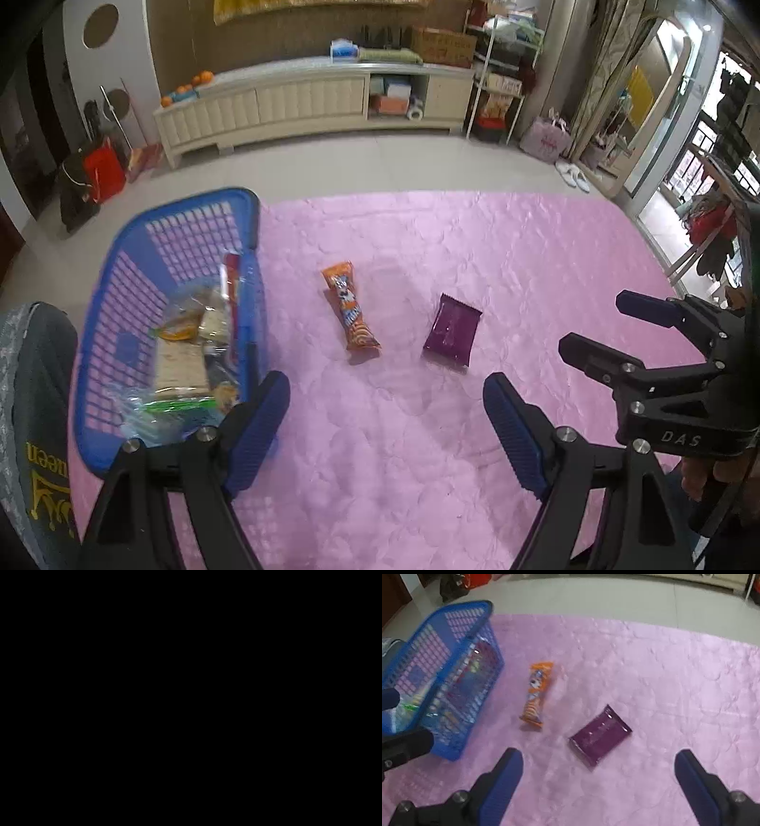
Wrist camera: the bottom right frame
[request] Measure the width of the purple packet seen at 600,733 from the image. Report lengths in centimetres.
[reply] approx. 4.9 cm
[request] what length is the purple packet seen at 600,733
Report lengths in centimetres.
[reply] approx. 7.9 cm
[request] Where along the depth axis is the purple packet seen at 600,733, counting from the camera? Report lengths in centimetres.
[reply] approx. 29.8 cm
[request] How much distance lies between the purple packet seen at 600,733 and the orange snack packet seen at 537,695, point to point? Report lengths in centimetres.
[reply] approx. 10.8 cm
